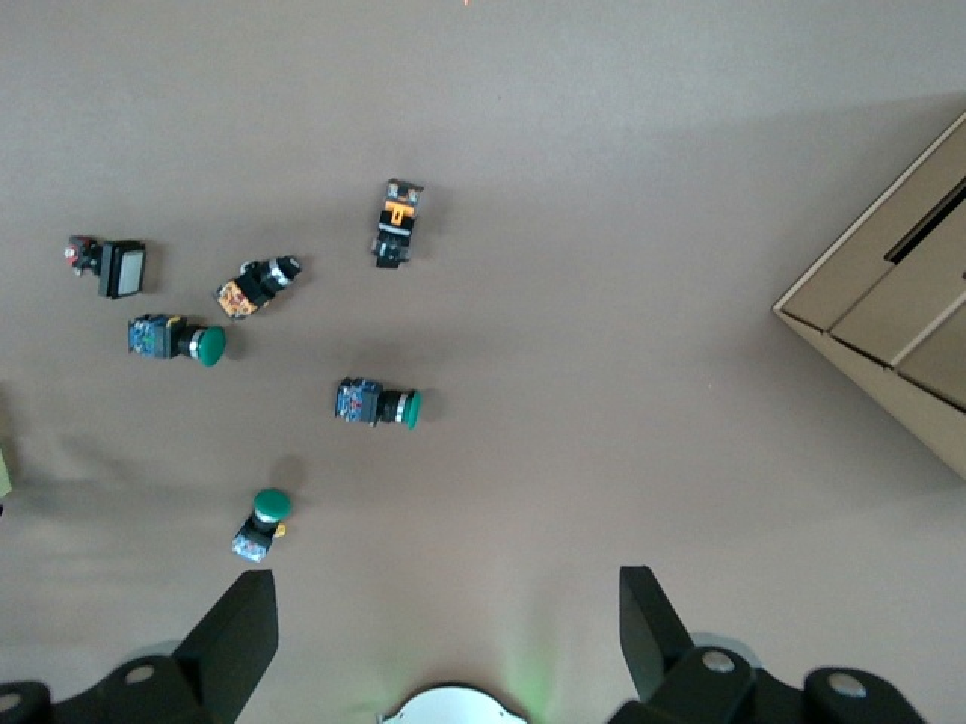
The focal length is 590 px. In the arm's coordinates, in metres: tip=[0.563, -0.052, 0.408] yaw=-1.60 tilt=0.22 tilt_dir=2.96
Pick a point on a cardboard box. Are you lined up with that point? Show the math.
Cardboard box: pixel (889, 326)
Going straight down, the gripper lands at: (484, 285)
Offset right in the picture ≈ 0.292 m
Offset up in the picture ≈ -0.003 m
Picture right, in the arm's axes = (cos(yaw), sin(yaw)) = (cos(-1.60), sin(-1.60)) = (-0.029, -1.000)
Picture up, in the arm's axes = (-sin(yaw), cos(yaw)) = (1.000, -0.029)
Move = offset right × picture right + offset up × picture up = 0.292 × (-0.029, -1.000) + (-0.003) × (1.000, -0.029) = (-0.011, -0.292) m
Target = tip + move = (0.563, -0.052) + (-0.011, -0.292) = (0.552, -0.344) m
Distance to move = √((-0.011)² + (-0.292)²) = 0.292 m
Lined up (within 0.02 m)? 0.292 ≥ 0.02, so no
